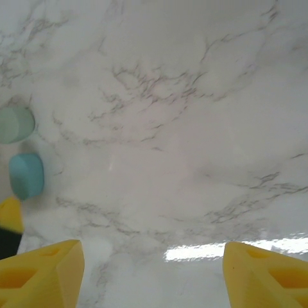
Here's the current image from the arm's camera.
To grab the charging case near (27, 175), do I steer left or right? -> left
depth of the charging case near (27, 175)
Round it. Spell it out. -> twelve inches
